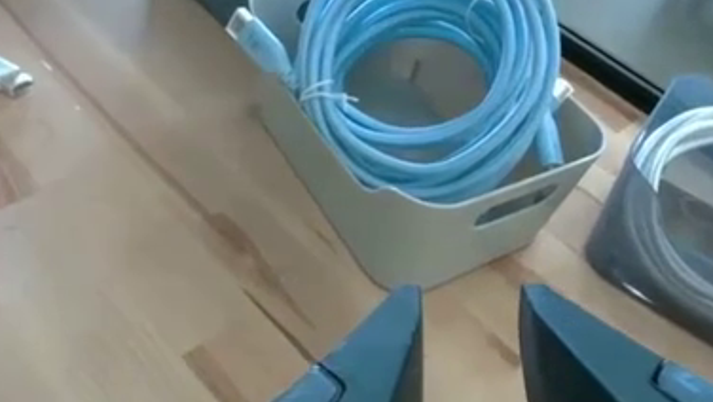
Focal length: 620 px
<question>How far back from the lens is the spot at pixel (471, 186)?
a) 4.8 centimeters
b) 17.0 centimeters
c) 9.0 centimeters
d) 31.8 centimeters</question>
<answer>d</answer>
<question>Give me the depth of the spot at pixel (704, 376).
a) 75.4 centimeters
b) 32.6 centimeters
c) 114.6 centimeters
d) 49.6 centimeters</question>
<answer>b</answer>
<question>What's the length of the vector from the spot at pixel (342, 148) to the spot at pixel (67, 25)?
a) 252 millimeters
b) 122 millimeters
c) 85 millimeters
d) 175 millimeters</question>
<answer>a</answer>
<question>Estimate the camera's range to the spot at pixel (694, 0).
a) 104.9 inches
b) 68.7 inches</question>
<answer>a</answer>
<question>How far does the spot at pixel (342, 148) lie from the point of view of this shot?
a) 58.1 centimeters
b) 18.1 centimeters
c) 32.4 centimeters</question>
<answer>c</answer>
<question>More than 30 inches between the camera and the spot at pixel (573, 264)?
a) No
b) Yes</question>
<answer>a</answer>
